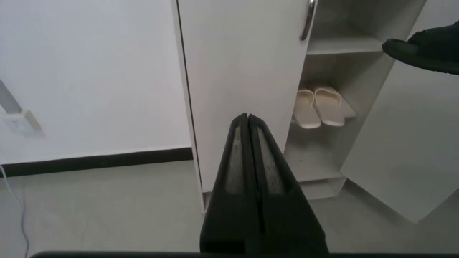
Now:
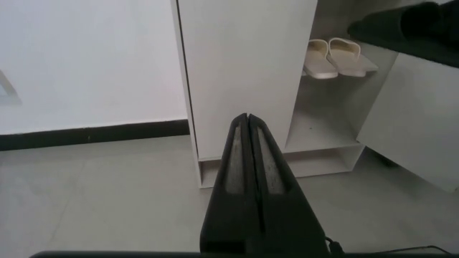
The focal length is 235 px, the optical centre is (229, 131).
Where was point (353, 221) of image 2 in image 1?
[335, 242]
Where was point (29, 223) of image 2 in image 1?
[55, 243]
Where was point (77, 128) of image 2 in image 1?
[94, 155]
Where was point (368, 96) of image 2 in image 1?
[349, 136]
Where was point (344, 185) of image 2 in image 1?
[329, 210]
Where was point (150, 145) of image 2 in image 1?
[158, 169]
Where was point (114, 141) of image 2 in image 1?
[125, 166]
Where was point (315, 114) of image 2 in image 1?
[304, 146]
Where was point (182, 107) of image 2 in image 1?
[187, 138]
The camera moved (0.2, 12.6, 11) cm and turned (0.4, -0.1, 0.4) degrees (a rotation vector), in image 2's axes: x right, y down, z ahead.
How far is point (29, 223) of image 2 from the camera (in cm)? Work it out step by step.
Same point in image 1: (55, 243)
Lens distortion: small
With the camera's turn undone = (55, 243) rotated by (-0.4, 0.1, -0.4) degrees = (56, 246)
Parallax in x = 56 − 29 = 27 px
Pixels from centre = 56 − 229 = -173 px
Depth = (focal length × move right − pixels from centre × move ahead) / parallax = (235 × 0.2 − (-173) × 11) / 27 = (47 − (-1903)) / 27 = 1950 / 27 = 72.2 cm
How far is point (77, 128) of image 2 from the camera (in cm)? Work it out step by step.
Same point in image 1: (94, 155)
Lens distortion: small
With the camera's turn undone = (94, 155) rotated by (-0.4, 0.1, -0.4) degrees = (95, 158)
Parallax in y = 158 − 128 = 30 px
Pixels from centre = 158 − 131 = 27 px
Depth = (focal length × move down − pixels from centre × move ahead) / parallax = (235 × 12.6 − 27 × 11) / 30 = (2961 − 297) / 30 = 2664 / 30 = 88.8 cm
